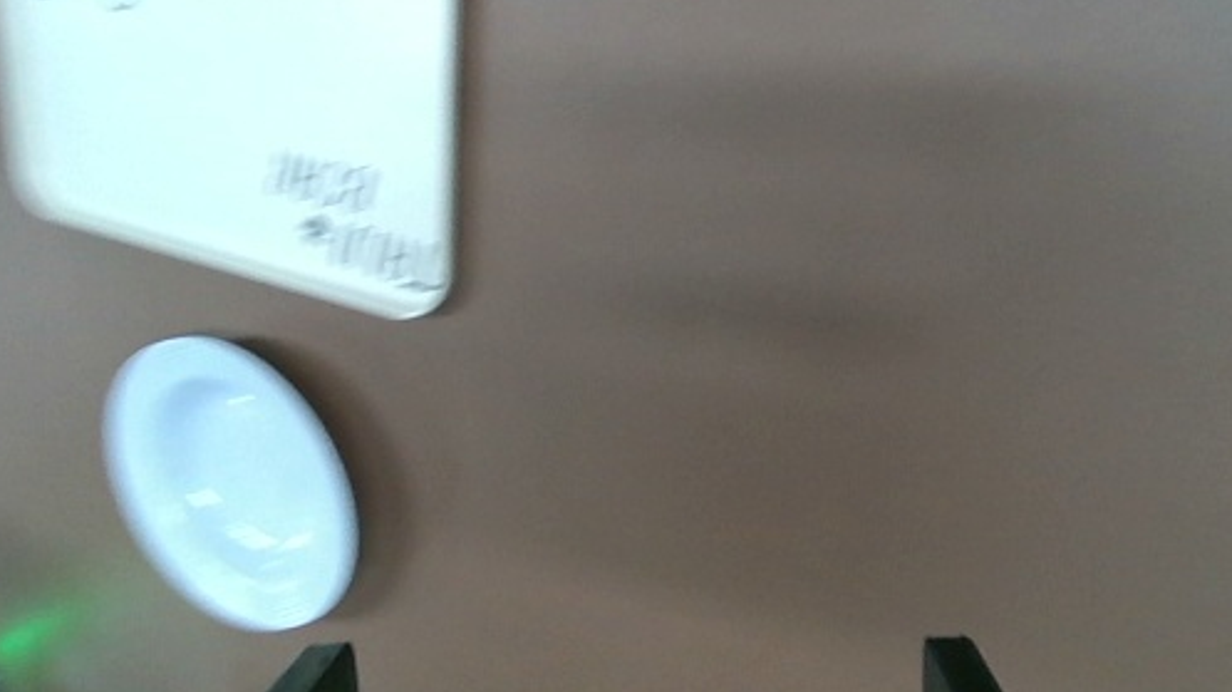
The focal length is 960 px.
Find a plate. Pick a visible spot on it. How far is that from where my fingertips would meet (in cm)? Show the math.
Where the fingertips would meet: pixel (644, 653), depth ≈ 16.4 cm
Plate: pixel (231, 479), depth ≈ 69.5 cm
Ahead = object depth - fingertip depth = 69.5 - 16.4 = 53.1 cm
Right of the fingertips ≈ -33.6 cm
Down from the fingertips ≈ 6.9 cm
Straight-line distance = sqrt(ahead^2 + right^2 + down^2) = sqrt(53.1^2 + (-33.6)^2 + 6.9^2) = 63.2 cm
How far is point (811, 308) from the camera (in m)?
0.49
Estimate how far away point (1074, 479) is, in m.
0.46
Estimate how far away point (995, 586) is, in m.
0.49
